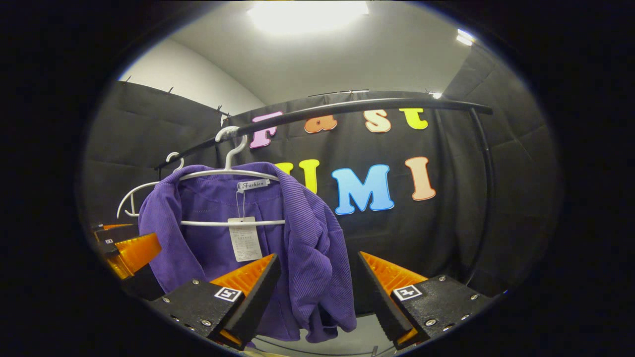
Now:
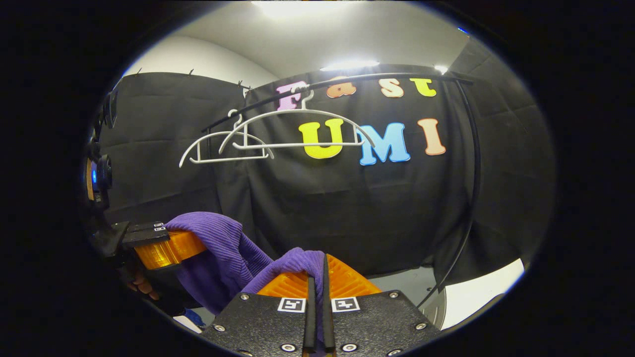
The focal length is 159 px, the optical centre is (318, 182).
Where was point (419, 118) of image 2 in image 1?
[407, 157]
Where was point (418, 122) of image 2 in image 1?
[406, 162]
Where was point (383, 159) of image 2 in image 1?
[362, 208]
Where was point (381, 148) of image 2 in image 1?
[361, 195]
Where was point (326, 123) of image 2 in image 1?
[300, 164]
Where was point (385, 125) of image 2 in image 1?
[367, 168]
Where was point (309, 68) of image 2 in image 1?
[297, 94]
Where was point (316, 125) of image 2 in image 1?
[289, 166]
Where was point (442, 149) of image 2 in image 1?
[432, 193]
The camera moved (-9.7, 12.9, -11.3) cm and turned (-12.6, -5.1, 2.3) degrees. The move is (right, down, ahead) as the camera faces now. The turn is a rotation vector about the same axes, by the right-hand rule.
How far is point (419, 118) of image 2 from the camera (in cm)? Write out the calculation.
Same point in image 1: (407, 157)
Lens distortion: too large to triangulate
Depth: about 85.4 cm
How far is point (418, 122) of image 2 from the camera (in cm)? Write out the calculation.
Same point in image 1: (406, 162)
Lens distortion: too large to triangulate
Depth: about 85.5 cm
